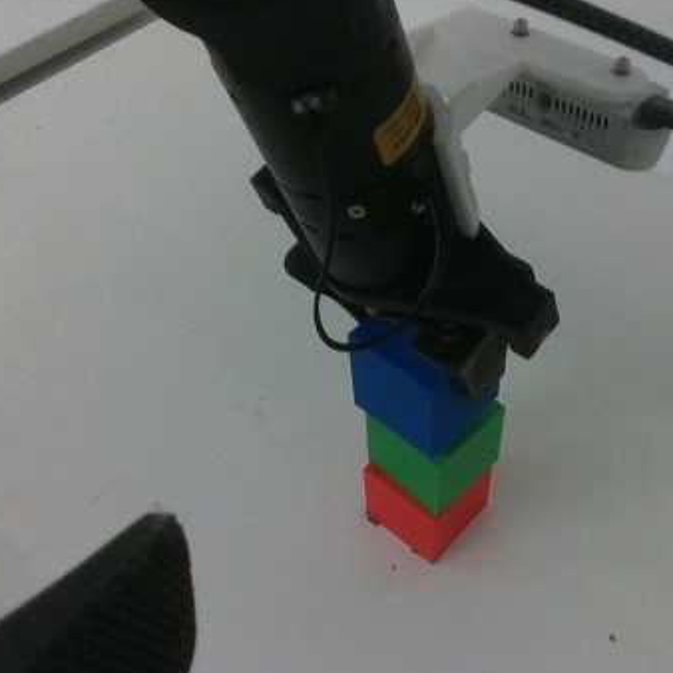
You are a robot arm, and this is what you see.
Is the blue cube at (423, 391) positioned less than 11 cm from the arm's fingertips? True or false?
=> False.
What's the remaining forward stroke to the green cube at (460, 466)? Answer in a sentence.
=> The forward offset of the green cube at (460, 466) from the gripper's fingertips along the gripper's axis is 0.293 m.
